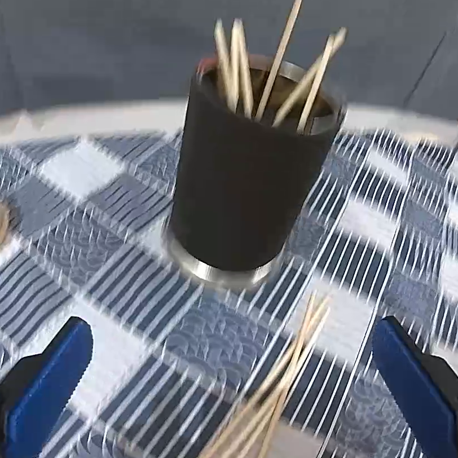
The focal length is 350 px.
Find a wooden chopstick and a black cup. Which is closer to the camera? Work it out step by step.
Wooden chopstick: at (308, 78), depth ≈ 24.1 cm
Black cup: at (245, 180), depth ≈ 21.6 cm
Comparison: 21.6 < 24.1
Closer to the camera: black cup
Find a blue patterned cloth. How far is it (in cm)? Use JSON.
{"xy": [401, 228], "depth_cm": 40.1}
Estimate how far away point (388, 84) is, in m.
0.57
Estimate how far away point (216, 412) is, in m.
0.22
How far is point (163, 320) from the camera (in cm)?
26.4
